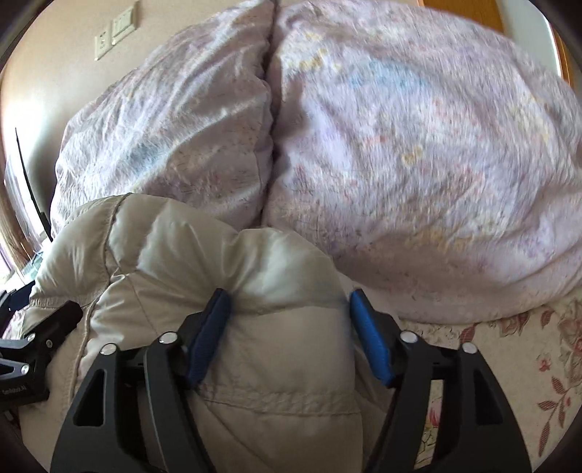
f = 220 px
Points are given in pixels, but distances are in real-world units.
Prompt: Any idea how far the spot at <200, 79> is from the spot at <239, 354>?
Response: approximately 0.23 metres

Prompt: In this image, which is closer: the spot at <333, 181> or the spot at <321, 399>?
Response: the spot at <321, 399>

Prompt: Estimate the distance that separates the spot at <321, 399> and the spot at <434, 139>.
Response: approximately 0.18 metres

